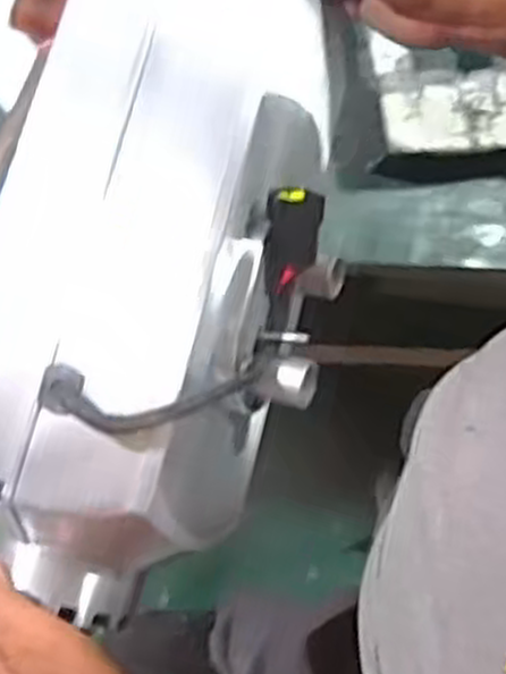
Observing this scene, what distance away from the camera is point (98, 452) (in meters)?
0.408

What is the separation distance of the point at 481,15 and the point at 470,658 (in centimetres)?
31.6

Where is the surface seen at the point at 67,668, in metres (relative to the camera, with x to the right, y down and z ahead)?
(-0.083, 0.144, 0.410)

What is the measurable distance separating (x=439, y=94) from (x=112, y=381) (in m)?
0.391

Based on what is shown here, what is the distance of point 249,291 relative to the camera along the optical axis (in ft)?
1.426

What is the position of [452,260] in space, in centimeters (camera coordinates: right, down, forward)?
(16.5, -6.8, 78.4)

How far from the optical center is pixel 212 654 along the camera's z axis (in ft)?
4.082

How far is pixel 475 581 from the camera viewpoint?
0.312 meters

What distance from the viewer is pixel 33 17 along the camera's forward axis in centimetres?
73.3

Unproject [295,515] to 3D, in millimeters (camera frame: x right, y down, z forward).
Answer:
(58, 266, 1441)

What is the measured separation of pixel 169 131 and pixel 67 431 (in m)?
0.202

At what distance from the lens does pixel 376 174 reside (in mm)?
786

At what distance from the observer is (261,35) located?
0.495 metres

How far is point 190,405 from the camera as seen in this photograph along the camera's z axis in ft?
1.334

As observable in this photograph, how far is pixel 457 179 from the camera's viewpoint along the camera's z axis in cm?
79.2
